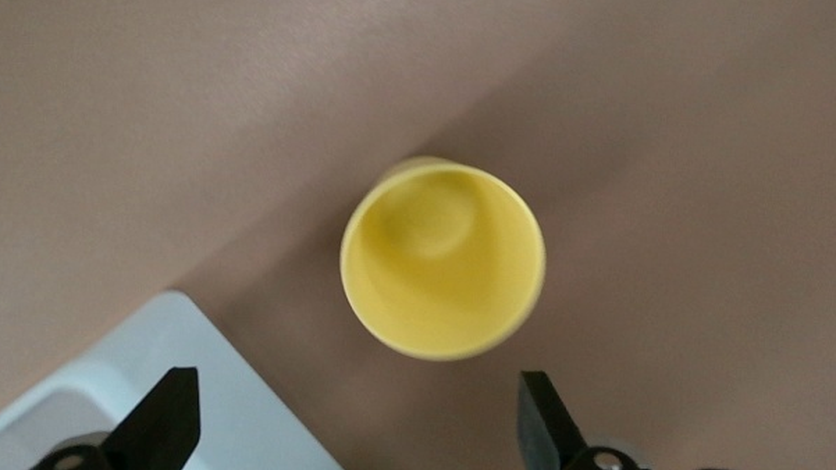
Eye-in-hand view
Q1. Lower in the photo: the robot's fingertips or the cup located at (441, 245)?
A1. the robot's fingertips

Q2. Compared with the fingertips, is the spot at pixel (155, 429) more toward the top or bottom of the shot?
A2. bottom

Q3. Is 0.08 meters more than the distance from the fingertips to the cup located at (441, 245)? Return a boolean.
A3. false

